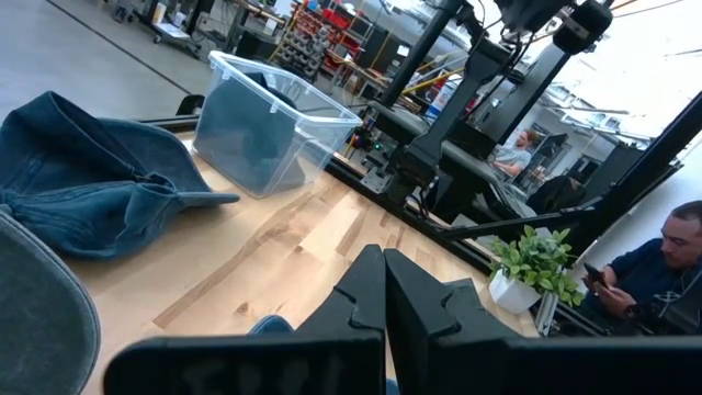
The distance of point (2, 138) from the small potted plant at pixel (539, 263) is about 0.7 m.
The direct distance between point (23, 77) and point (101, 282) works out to 2.4 m.
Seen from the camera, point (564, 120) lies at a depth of 3.6 m.
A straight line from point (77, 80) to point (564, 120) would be 4.1 m long.
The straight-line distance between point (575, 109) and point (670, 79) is 0.8 m.
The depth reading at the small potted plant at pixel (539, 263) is 0.6 m.
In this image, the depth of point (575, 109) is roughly 3.6 m.
